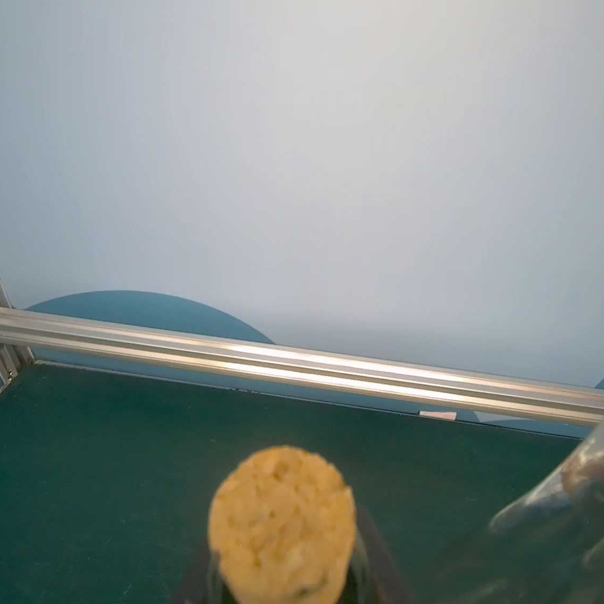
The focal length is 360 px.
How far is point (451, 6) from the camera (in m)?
0.263
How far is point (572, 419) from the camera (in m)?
0.404
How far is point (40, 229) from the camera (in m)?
0.401
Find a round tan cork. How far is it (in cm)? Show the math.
Location: (280, 515)
Edges: (208, 526), (355, 526)
Span in pixels = 355 - 208 = 147 px
Real span ≈ 3.2 cm
Depth = focal length × real span / span in pixels = 360 × 3.2 / 147 = 7.8 cm
